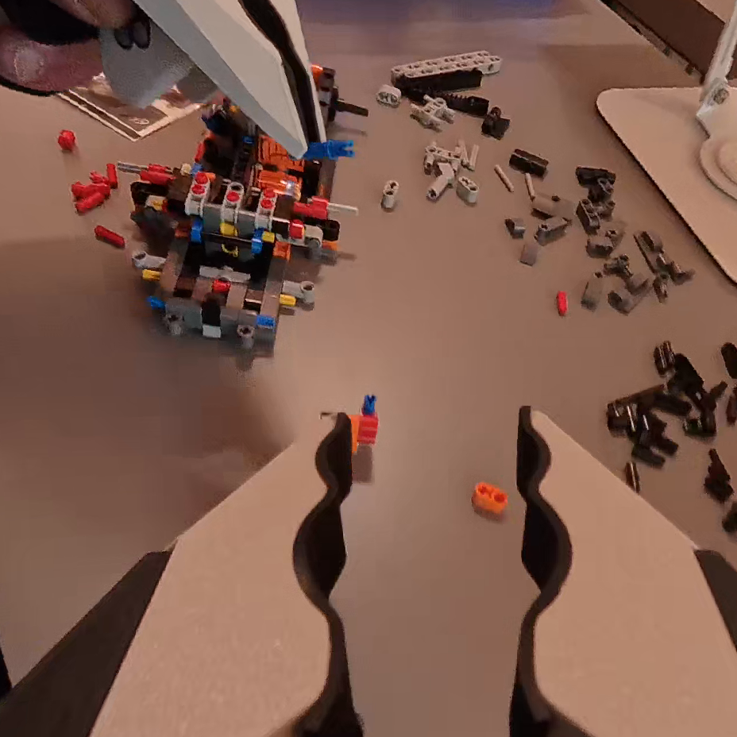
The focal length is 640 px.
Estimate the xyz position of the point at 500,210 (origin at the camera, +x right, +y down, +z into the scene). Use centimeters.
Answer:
(8.5, -9.4, 41.5)

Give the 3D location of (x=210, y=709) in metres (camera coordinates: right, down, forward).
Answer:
(-0.017, 0.037, 0.066)

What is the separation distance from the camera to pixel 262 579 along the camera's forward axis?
0.280ft

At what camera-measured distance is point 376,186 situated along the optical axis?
41.5 cm

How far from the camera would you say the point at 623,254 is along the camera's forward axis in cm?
40.2

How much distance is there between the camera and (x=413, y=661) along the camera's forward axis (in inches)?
8.95

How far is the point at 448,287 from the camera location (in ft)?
1.20

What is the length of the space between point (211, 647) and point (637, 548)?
0.06 m

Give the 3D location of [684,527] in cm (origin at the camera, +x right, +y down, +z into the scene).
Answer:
(14.8, 7.4, 27.6)

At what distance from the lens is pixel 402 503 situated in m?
0.27

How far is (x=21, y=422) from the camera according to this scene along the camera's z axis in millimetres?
282

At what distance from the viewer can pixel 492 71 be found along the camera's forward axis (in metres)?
0.52

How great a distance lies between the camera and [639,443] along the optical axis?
29.7cm
